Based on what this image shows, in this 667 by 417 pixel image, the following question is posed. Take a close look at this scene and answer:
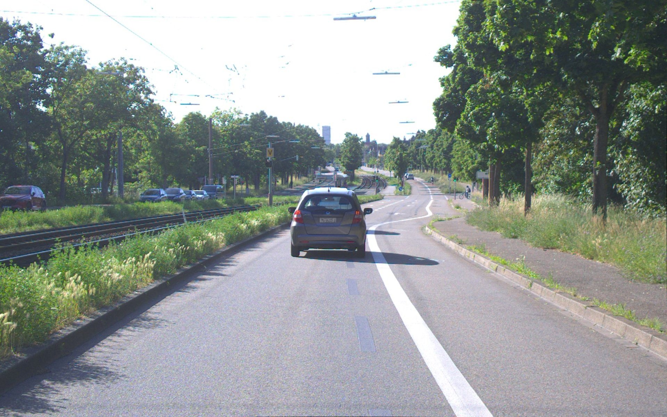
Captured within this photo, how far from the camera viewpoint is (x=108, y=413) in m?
8.00

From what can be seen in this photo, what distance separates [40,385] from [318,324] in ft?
15.6

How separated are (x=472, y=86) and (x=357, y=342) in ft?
131

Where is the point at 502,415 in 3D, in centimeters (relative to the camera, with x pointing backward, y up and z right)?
(-811, -143, 117)

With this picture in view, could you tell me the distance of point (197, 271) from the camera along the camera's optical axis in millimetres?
20307

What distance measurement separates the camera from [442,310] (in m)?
15.1

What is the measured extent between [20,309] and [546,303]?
8.50 metres

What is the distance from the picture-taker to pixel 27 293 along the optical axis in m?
10.4

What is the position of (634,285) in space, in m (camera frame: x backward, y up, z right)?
(-17.72, -1.19, 4.52)

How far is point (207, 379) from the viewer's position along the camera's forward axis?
944cm

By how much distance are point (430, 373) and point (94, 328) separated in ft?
12.1

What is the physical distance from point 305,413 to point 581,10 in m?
9.06

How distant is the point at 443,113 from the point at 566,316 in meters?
37.9

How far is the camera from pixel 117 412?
315 inches

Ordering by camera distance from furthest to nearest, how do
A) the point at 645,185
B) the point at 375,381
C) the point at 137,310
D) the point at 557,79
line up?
the point at 645,185 → the point at 557,79 → the point at 137,310 → the point at 375,381

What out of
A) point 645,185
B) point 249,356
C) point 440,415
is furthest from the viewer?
point 645,185

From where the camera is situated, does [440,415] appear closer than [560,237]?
Yes

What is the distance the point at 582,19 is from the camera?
1551 cm

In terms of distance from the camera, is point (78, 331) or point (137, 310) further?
point (137, 310)

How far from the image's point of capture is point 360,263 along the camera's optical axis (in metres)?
24.0

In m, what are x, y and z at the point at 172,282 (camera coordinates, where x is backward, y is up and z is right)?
(-17.23, -1.13, -2.30)

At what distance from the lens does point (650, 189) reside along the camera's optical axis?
138ft

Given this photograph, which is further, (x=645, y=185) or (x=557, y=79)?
(x=645, y=185)
